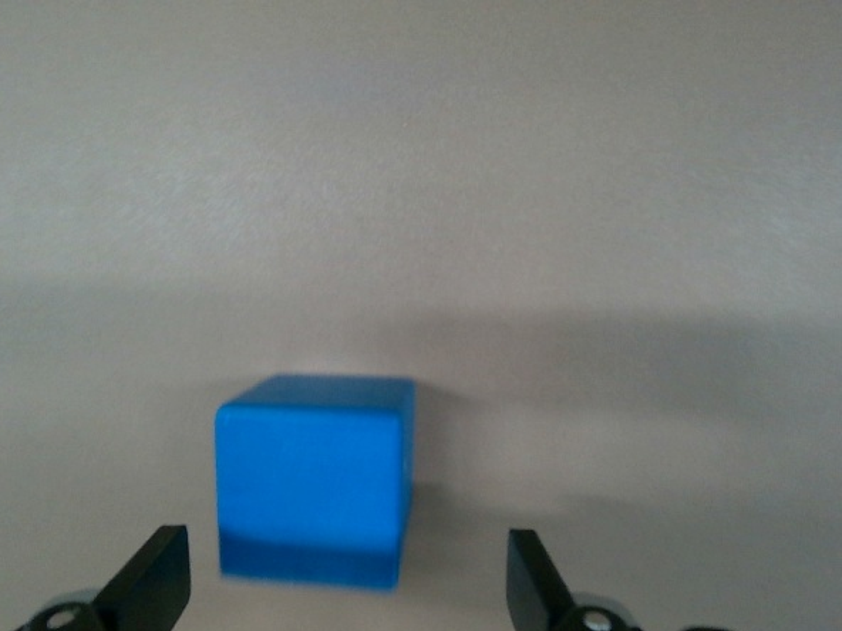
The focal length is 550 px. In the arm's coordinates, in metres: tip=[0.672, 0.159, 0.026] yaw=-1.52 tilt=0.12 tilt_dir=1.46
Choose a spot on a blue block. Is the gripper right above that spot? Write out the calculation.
Blue block: pixel (312, 478)
Spot straight below the gripper: (354, 543)
Offset right in the picture ≈ -0.006 m
Offset up in the picture ≈ 0.027 m
Picture right, in the arm's axes = (cos(yaw), sin(yaw)) = (cos(-1.52), sin(-1.52)) = (0.051, -0.999)
Picture up, in the arm's axes = (-sin(yaw), cos(yaw)) = (0.999, 0.051)
Move = offset right × picture right + offset up × picture up = -0.006 × (0.051, -0.999) + 0.027 × (0.999, 0.051) = (0.027, 0.007) m
Target = tip + move = (0.672, 0.159) + (0.027, 0.007) = (0.699, 0.166) m
Length of the move = √(0.027² + 0.007²) = 0.028 m
Lined up (within 0.02 m)? 0.028 ≥ 0.02, so no
